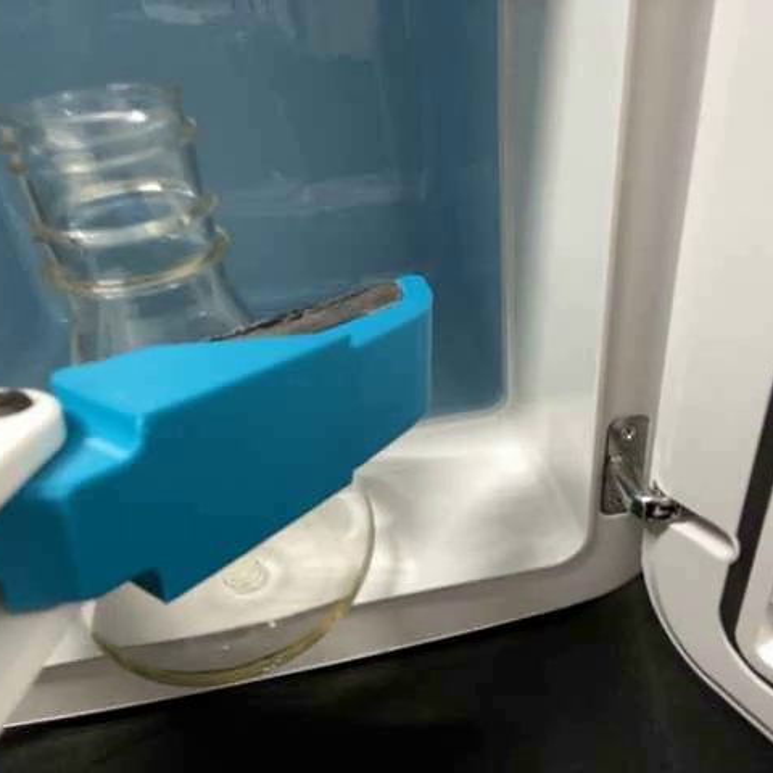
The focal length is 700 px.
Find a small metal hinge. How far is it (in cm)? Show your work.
Pixel: (625, 490)
Edges: (640, 416), (640, 519)
Apparent size = 519 - 416 = 103 px
Real size: about 2.8 cm
Depth = focal length * real size / apparent size = 700 * 2.8 / 103 = 19.0 cm
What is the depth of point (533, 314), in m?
0.225
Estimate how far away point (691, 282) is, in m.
0.156
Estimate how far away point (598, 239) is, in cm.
16.8
